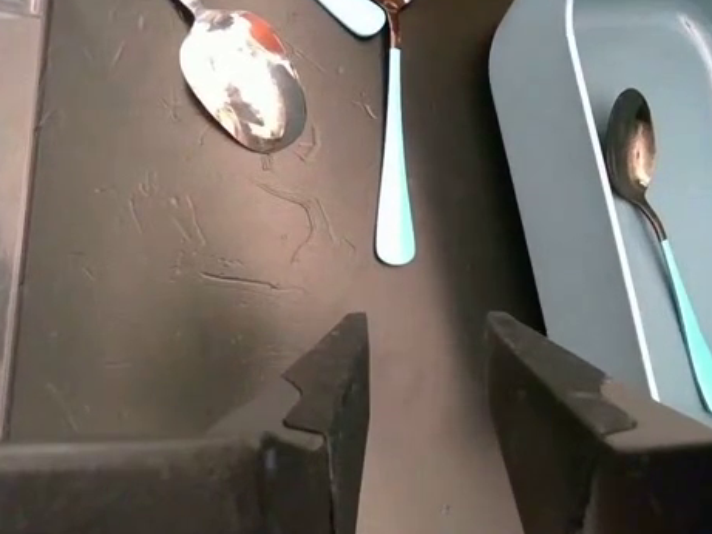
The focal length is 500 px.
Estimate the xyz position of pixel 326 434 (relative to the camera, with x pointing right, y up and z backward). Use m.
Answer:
(-0.003, -0.020, -0.061)

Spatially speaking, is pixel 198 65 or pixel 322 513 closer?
pixel 322 513

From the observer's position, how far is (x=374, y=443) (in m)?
0.21

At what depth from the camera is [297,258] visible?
209 millimetres

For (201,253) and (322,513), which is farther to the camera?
(201,253)

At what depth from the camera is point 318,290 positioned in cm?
21.0

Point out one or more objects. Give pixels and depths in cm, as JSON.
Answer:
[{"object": "teal-handled spoon", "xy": [666, 250], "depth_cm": 24.8}, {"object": "silver spoon", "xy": [243, 99], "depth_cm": 20.9}]

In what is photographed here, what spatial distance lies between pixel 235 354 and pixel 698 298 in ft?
0.77

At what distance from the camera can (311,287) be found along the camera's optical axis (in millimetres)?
209

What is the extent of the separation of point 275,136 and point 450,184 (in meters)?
0.08

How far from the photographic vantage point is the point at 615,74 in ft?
0.85

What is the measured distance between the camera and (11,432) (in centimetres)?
17.8

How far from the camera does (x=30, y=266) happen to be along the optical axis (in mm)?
185

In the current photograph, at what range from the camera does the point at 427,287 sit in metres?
0.22

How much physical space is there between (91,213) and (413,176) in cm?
13.1

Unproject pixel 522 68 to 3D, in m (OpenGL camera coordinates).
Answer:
(0.067, 0.079, -0.197)

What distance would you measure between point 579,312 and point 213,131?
6.38 inches

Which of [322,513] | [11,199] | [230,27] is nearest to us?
[322,513]
